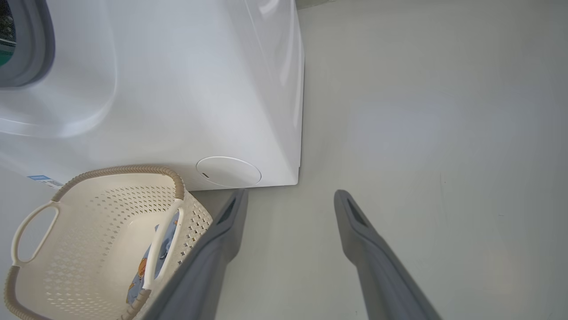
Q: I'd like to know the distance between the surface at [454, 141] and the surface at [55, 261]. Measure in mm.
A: Approximately 724 mm.
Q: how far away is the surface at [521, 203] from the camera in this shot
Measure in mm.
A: Approximately 297 mm.
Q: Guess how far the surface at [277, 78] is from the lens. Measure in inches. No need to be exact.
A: Approximately 12 in.
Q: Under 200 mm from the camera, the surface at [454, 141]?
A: Nope.
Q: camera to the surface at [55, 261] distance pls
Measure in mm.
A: Approximately 351 mm.
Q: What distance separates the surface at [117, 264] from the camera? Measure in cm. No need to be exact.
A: Approximately 42 cm.
